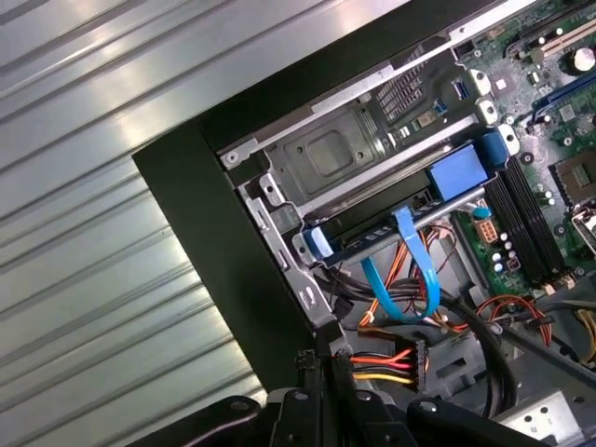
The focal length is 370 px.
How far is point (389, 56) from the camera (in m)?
0.174
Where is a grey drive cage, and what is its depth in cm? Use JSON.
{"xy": [325, 158], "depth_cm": 34.7}
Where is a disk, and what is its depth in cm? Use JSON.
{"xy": [372, 228], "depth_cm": 20.2}
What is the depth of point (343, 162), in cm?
34.8
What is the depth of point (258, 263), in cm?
18.0
